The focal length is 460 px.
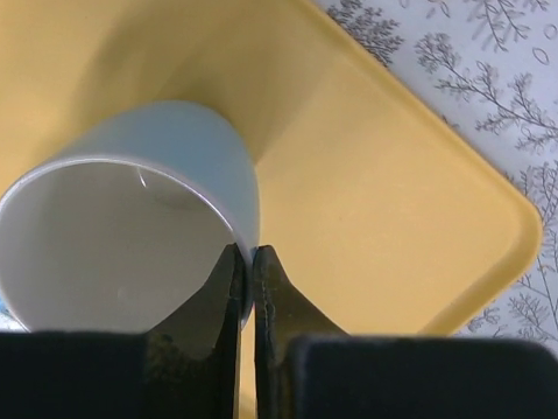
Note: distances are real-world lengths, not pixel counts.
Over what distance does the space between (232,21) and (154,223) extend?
0.327ft

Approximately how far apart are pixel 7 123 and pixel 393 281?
225mm

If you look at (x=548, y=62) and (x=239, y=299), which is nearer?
(x=239, y=299)

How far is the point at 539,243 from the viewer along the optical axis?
0.836 ft

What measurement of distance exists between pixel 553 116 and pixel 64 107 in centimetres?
24.8

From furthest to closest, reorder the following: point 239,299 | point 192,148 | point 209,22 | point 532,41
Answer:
point 532,41 → point 209,22 → point 192,148 → point 239,299

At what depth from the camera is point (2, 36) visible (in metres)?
0.20

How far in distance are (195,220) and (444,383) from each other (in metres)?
0.20

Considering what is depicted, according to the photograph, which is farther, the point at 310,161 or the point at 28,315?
the point at 310,161

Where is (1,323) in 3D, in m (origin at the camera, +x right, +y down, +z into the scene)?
(-0.168, 0.069, 0.266)

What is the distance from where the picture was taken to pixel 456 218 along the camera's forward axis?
0.26 m

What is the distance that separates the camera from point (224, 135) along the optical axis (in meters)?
0.19

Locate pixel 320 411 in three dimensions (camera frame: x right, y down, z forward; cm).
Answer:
(0.3, 1.3, 3.1)

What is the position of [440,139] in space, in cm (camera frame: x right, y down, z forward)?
(8.3, -3.6, 23.8)

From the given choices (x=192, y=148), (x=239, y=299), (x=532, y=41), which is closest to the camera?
(x=239, y=299)

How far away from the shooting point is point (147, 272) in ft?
0.63

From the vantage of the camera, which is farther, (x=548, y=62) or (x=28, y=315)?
(x=548, y=62)

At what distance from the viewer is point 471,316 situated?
27.4cm

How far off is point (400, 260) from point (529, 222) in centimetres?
7.2

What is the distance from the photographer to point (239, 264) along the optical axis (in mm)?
125

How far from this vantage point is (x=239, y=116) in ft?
0.73

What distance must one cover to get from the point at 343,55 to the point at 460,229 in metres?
0.12

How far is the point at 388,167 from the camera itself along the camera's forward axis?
0.24 meters
